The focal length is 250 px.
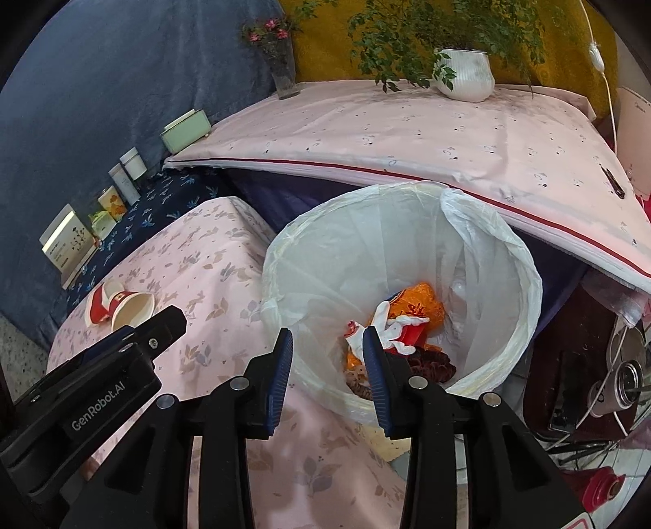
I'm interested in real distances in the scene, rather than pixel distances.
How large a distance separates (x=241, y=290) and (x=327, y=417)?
155mm

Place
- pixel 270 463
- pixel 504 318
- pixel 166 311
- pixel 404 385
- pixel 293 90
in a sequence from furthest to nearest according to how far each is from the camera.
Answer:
1. pixel 293 90
2. pixel 504 318
3. pixel 270 463
4. pixel 166 311
5. pixel 404 385

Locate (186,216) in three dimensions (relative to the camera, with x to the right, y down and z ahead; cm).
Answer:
(-27.6, -11.3, 43.1)

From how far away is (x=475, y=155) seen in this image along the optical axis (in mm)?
257

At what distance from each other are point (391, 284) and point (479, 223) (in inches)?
7.44

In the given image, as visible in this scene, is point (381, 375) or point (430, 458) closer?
point (430, 458)

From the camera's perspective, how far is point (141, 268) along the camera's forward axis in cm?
35.9

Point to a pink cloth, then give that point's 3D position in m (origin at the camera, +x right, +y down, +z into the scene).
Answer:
(407,130), at (0.130, -0.231, 0.346)

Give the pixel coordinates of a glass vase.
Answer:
[285, 77]

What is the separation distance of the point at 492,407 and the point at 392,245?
11.48 inches

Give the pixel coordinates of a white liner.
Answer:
(407,195)

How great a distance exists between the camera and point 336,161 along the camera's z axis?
0.33 metres

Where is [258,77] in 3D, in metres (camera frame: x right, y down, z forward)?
(-0.326, -0.930, 0.897)

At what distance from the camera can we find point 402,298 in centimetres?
37.2

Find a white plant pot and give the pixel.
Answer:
[464, 73]

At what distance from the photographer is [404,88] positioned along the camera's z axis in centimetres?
56.7

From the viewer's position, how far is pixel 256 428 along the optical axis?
2.54 inches

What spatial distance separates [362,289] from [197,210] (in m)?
0.34

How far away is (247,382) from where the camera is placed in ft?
0.26

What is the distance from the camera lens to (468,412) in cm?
6.7

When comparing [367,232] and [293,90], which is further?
[293,90]

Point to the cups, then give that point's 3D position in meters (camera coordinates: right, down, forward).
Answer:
(118,305), at (-0.269, 0.041, 0.241)

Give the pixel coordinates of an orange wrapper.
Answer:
[423,301]
